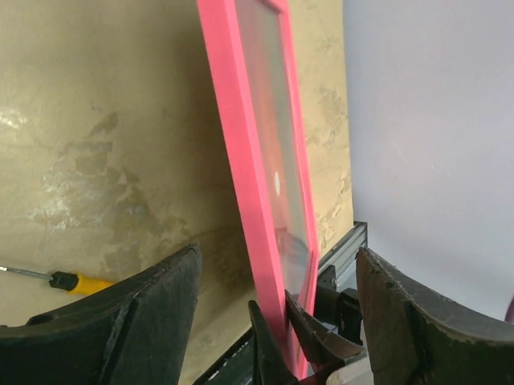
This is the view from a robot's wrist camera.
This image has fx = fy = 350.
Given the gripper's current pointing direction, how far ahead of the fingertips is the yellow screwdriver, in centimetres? 5.6 cm
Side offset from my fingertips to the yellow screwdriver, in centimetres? 18.0 cm left
